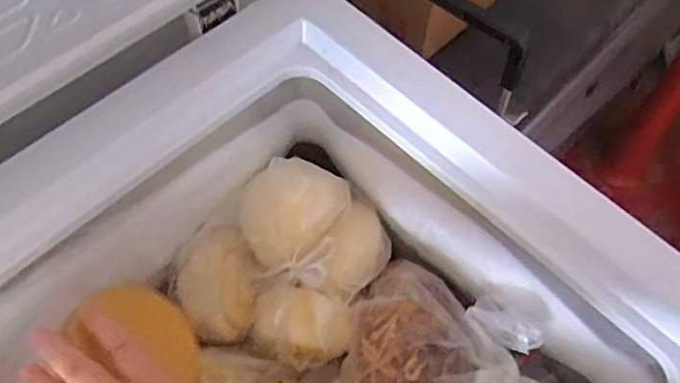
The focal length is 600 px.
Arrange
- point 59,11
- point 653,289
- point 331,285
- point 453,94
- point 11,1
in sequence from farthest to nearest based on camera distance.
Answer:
point 331,285 > point 453,94 > point 653,289 > point 59,11 > point 11,1

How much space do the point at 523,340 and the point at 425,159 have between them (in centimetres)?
16.6

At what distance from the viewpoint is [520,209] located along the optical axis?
18.03 inches

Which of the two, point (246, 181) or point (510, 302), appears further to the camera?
point (246, 181)

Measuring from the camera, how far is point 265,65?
559 mm

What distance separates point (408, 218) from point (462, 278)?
77mm

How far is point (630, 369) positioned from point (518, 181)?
0.565 ft

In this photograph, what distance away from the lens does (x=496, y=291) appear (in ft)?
1.716

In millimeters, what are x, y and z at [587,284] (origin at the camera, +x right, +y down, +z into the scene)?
(186, 70, 444)

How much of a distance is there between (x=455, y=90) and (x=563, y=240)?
0.497 feet

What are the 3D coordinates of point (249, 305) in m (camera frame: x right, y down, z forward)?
(-0.087, 0.110, 0.589)

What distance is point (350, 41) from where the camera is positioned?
0.533 meters

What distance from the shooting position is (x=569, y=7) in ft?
2.809

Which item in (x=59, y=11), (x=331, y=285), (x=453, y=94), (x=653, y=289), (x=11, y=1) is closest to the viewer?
(x=11, y=1)

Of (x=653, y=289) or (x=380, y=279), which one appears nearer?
(x=653, y=289)

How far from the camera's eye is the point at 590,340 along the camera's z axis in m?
0.478

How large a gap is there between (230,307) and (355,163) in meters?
0.184

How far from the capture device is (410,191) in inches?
21.63

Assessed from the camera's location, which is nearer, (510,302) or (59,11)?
(59,11)

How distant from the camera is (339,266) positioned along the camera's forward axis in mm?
554

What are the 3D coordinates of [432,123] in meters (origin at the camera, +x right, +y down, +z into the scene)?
(0.076, -0.056, 0.493)

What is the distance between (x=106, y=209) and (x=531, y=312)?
36.3cm

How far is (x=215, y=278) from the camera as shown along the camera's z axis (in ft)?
1.915
